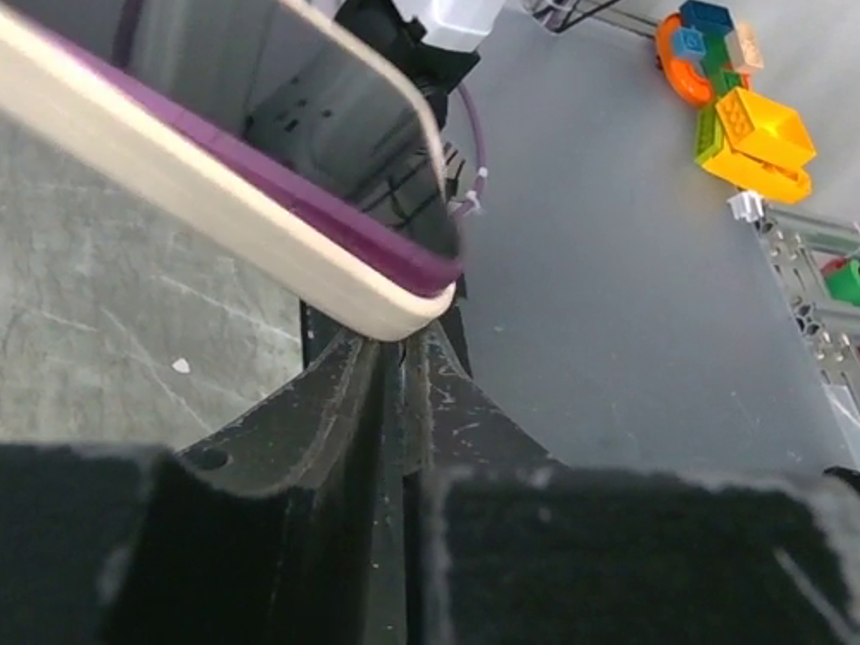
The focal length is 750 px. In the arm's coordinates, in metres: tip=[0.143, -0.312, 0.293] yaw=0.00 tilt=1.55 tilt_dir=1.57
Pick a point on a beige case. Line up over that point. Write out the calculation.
Beige case: at (4, 67)
Going straight down, the gripper lands at: (156, 604)
Error right in the image ≈ -0.069 m
Error up in the image ≈ -0.015 m (as if seen from straight overhead; perspective puts the point's pixel above the landing spot)
Image right, in the arm's axes = (cos(yaw), sin(yaw)) = (cos(0.00), sin(0.00)) = (1.000, 0.000)
Image up, in the arm's axes = (-sin(yaw), cos(yaw)) = (0.000, 1.000)
Move = error right · image right + error up · image up = -0.069 · (1.000, 0.000) + (-0.015) · (0.000, 1.000) = (-0.069, -0.015) m
Goal = tip + move = (0.143, -0.312) + (-0.069, -0.015) = (0.074, -0.327) m
Length of the move = √((-0.069)² + (-0.015)²) = 0.071 m
Already lined up (within 0.02 m)? 0.071 ≥ 0.02, so no
